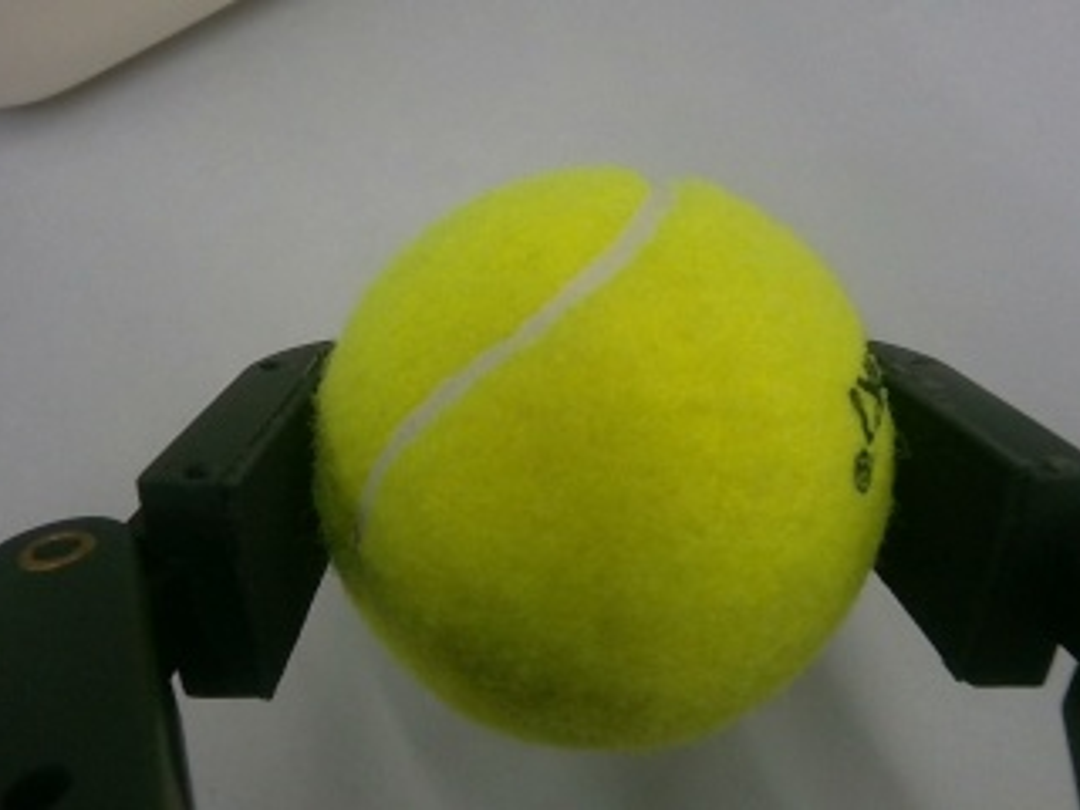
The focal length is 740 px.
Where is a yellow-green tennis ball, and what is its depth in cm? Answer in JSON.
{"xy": [602, 420], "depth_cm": 6.8}
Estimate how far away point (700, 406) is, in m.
0.069
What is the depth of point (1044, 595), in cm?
7.3
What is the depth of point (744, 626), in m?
0.070
